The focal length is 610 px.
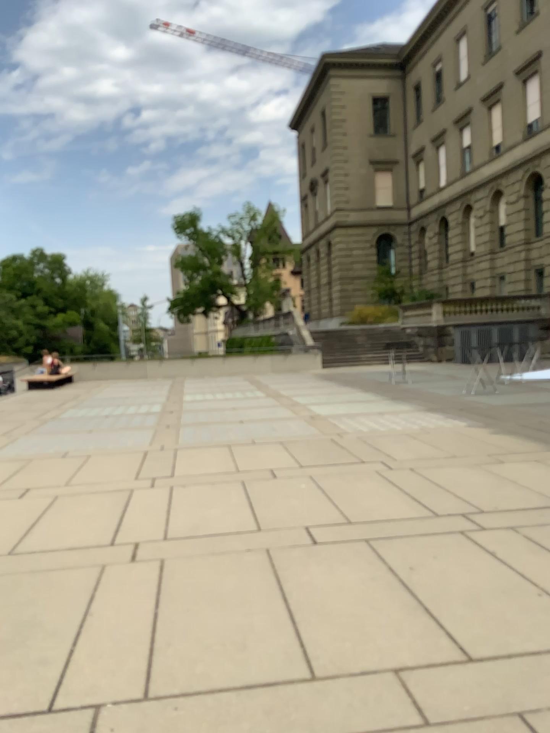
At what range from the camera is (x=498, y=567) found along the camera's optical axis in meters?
3.81

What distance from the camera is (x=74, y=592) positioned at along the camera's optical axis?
3721 millimetres

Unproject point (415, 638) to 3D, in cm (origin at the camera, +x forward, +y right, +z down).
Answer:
(301, 69, 136)

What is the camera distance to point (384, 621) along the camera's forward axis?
10.5 ft

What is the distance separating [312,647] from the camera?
2973mm

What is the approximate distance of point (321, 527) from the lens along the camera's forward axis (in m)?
4.69

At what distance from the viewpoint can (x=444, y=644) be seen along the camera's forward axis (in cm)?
295

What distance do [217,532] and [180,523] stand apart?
413 millimetres

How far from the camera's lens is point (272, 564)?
159 inches

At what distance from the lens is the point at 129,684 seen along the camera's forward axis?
107 inches

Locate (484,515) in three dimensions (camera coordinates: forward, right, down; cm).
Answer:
(474, 163, 118)

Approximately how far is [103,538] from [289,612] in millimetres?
2002

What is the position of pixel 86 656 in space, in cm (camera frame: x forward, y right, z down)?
(296, -93, 142)

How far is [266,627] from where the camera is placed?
3.18 metres
